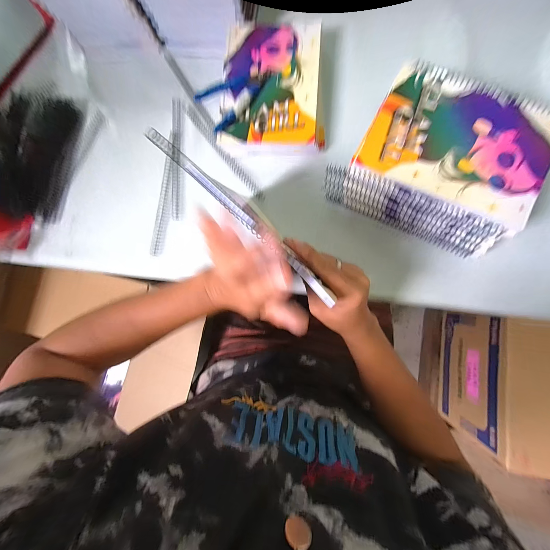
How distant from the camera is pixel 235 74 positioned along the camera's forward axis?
1.166 feet

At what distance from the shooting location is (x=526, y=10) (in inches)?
14.17

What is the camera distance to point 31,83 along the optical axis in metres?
0.418

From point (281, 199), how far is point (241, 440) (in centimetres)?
31.5

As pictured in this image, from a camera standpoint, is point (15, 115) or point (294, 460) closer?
point (294, 460)

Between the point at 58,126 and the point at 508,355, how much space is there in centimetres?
111.0

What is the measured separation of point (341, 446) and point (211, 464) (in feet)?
0.401

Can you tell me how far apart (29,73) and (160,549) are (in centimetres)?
70.5

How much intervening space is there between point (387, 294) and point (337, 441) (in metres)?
0.197

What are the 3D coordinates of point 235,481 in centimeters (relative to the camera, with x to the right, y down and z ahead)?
(-2.9, 15.2, 17.2)

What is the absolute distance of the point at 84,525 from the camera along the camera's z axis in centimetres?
13.6

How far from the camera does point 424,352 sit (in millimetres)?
1001

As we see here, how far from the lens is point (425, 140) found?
278mm

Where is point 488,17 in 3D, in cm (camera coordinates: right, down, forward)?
(33.9, -40.8, 37.1)

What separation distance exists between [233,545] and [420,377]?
1.139 meters

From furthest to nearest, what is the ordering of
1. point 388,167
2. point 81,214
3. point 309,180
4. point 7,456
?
point 81,214, point 309,180, point 388,167, point 7,456

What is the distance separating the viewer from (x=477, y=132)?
0.887 feet

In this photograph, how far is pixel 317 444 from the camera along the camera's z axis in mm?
223

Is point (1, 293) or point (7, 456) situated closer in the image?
point (7, 456)

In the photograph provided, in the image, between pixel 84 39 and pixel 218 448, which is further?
pixel 84 39

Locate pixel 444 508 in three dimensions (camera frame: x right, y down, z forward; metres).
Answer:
(0.131, 0.182, 0.182)

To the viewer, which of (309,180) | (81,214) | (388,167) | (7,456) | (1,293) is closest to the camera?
(7,456)

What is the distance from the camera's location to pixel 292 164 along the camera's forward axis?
361 millimetres
